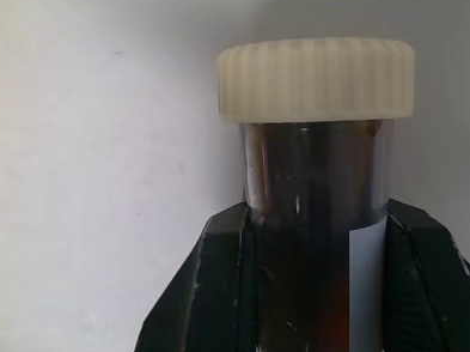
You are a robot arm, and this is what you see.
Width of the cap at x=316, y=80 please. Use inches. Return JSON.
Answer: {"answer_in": 0.5}
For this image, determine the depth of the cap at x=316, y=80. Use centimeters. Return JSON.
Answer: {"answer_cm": 7.0}
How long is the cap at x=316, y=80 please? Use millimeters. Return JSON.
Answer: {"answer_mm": 34}
